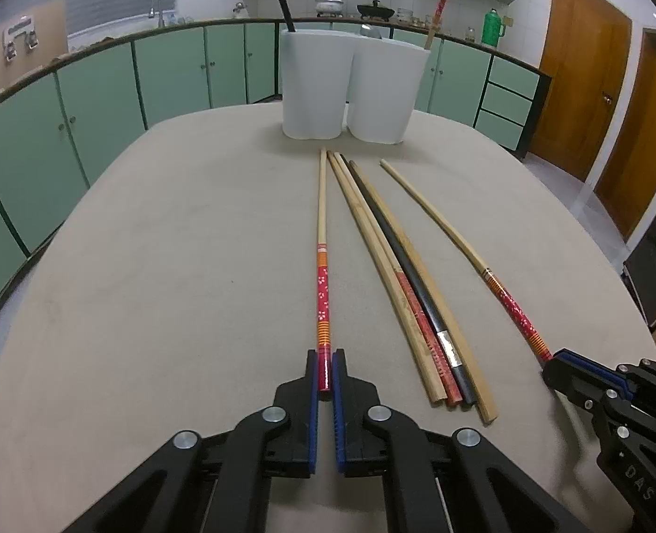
Operator: Does the spot at pixel (124, 128) sit beyond the 200 centimetres mark from the camera? Answer yes or no.
Robot: no
Operator: Tell which is farther away: the spot at pixel (439, 476) or the spot at pixel (345, 198). Use a full sentence.
Robot: For the spot at pixel (439, 476) versus the spot at pixel (345, 198), the deeper object is the spot at pixel (345, 198).
Operator: Next: depth of the spot at pixel (321, 152) minus depth of the spot at pixel (259, 342). (Unit: cm) Use a full sentence.
Robot: The depth of the spot at pixel (321, 152) minus the depth of the spot at pixel (259, 342) comes out to 13.8 centimetres.
Operator: Determine the distance from the spot at pixel (439, 476) to the spot at pixel (259, 342). (Unit: cm) Use a full sentence.
Robot: From the spot at pixel (439, 476) to the spot at pixel (259, 342) it is 9.8 centimetres.
Operator: Straight-line distance, the spot at pixel (275, 63) to the spot at pixel (124, 128) (cm)? Use a full sentence.
Robot: The distance of the spot at pixel (275, 63) from the spot at pixel (124, 128) is about 150.3 centimetres.
Operator: What is the Euclidean distance between the spot at pixel (345, 198) and the spot at pixel (110, 359) (cm)? Use a full sentence.
Robot: The Euclidean distance from the spot at pixel (345, 198) to the spot at pixel (110, 359) measures 19.3 centimetres.
